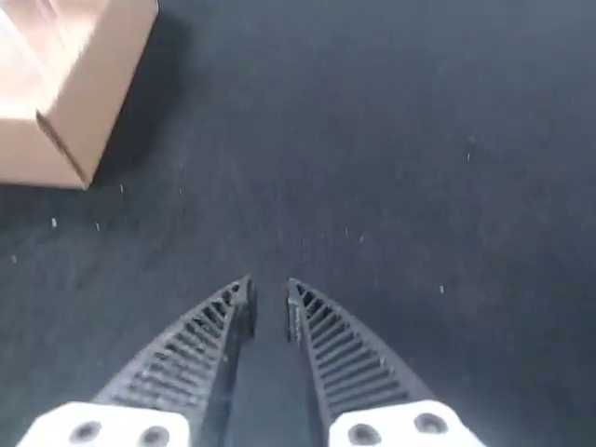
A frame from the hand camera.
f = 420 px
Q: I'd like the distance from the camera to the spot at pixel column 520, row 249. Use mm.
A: ~191 millimeters
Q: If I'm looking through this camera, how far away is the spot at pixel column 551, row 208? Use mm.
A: ~201 millimeters
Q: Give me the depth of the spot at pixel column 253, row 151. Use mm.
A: ~220 millimeters
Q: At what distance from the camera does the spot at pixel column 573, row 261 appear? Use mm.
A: ~188 millimeters
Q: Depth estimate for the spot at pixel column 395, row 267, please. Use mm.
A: ~187 millimeters
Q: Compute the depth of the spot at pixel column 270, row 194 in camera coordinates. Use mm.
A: ~207 millimeters
